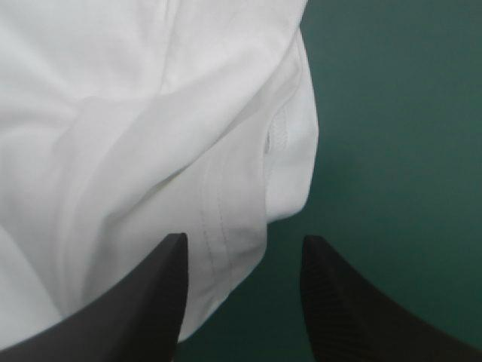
Sideways move to line up with the T-shirt at (151, 114), please. No need to be exact. Write numbers in words.
Four centimetres to the left.

For the T-shirt at (151, 114), give the up-or-down offset from the gripper's boresight in the wrist image. No need to be exact. Write numbers in words.
Three centimetres up.

How much more must the gripper move forward for its fingers to be level with the T-shirt at (151, 114)? No need to be exact. Write numbers in words.
Six centimetres.

